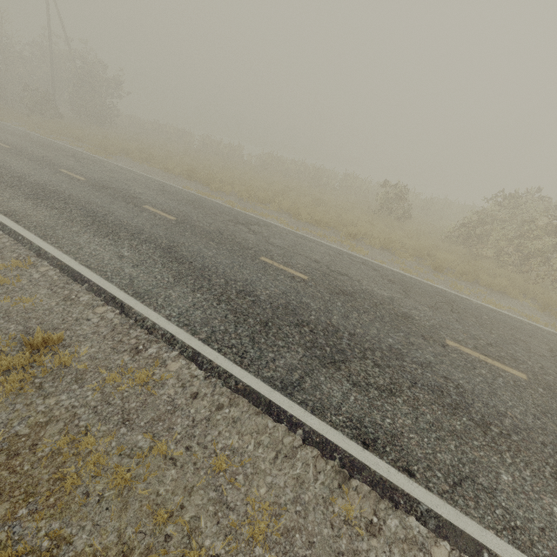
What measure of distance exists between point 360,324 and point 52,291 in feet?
20.3

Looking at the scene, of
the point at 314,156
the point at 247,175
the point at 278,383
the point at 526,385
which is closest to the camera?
the point at 278,383

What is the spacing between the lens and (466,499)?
3.34 metres

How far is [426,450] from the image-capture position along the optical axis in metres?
3.79

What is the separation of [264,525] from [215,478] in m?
0.69

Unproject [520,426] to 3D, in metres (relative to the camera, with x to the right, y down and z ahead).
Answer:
(3.86, 2.35, 4.43)

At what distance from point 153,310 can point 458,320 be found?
7.20 metres

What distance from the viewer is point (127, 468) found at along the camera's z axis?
2926mm

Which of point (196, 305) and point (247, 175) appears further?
point (247, 175)

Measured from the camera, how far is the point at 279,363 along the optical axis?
15.2 feet

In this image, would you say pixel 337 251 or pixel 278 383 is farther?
pixel 337 251

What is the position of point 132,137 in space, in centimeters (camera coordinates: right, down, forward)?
(-1335, -1295, 2550)

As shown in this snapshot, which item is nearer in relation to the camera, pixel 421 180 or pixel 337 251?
pixel 337 251

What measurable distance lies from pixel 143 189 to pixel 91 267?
6.77 meters

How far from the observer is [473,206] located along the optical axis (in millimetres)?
22234

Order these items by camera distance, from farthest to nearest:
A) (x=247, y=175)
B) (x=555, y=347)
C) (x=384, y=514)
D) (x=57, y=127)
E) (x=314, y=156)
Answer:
1. (x=314, y=156)
2. (x=57, y=127)
3. (x=247, y=175)
4. (x=555, y=347)
5. (x=384, y=514)

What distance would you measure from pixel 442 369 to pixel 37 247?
8.98m

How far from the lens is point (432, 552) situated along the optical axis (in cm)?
295

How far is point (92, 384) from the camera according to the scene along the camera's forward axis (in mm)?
3850

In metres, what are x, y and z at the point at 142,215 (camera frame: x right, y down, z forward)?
(-4.39, -2.03, 8.97)

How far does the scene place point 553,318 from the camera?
9258 millimetres
